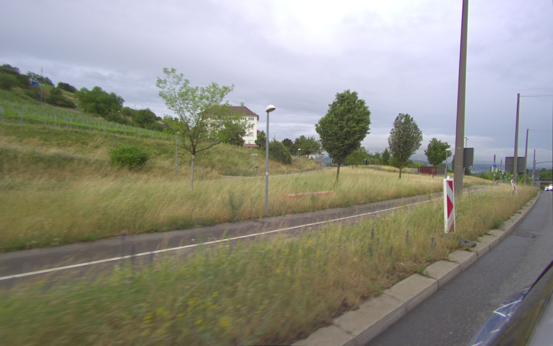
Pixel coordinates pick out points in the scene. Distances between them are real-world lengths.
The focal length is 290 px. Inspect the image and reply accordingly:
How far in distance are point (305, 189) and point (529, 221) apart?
9.87 metres

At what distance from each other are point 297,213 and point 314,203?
139 cm

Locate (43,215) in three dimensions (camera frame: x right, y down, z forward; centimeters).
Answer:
(-583, 112, 726)

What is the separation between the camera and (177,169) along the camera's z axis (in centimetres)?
2681

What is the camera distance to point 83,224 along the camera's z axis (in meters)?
7.37

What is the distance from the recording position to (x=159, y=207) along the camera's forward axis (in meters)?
9.41

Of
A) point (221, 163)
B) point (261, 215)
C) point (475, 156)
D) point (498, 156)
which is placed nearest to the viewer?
point (261, 215)

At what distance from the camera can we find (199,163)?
34.9 metres

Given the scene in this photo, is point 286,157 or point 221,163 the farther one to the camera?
point 286,157

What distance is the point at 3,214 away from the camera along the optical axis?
6.68 metres

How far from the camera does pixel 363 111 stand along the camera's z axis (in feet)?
67.3

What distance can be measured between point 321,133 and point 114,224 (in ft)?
54.0

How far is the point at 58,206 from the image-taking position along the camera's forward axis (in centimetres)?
766

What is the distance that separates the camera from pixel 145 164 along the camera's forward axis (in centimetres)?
2508

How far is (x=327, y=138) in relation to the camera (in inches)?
829

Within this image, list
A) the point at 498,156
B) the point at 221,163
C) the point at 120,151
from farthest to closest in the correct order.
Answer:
the point at 498,156 → the point at 221,163 → the point at 120,151

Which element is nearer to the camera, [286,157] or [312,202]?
[312,202]

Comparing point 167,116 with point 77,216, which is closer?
point 77,216

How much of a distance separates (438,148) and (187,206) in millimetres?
40742

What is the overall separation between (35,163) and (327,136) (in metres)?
19.6

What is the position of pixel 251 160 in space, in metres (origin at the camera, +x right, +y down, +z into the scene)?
(-3.16, -1.36, 42.58)

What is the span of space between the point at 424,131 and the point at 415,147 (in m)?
2.12

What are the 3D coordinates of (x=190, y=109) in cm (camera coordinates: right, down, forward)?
(-391, -274, 1358)
